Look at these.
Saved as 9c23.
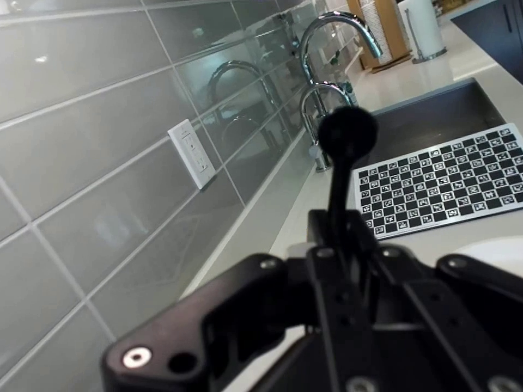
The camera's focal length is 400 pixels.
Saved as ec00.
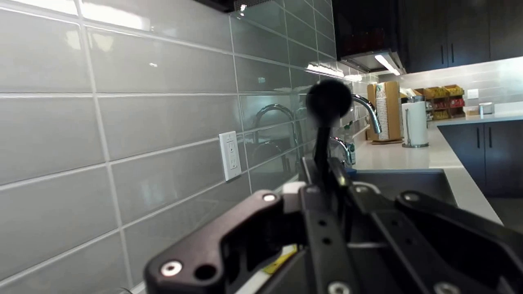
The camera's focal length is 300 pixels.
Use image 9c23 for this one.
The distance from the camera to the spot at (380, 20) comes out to 208 centimetres.
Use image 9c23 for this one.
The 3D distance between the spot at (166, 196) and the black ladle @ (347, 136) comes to 51 centimetres.
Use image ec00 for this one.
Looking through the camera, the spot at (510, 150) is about 311 centimetres away.
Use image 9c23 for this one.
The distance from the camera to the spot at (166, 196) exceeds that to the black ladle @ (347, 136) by 47 centimetres.
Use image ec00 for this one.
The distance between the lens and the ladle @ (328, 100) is 14 centimetres.
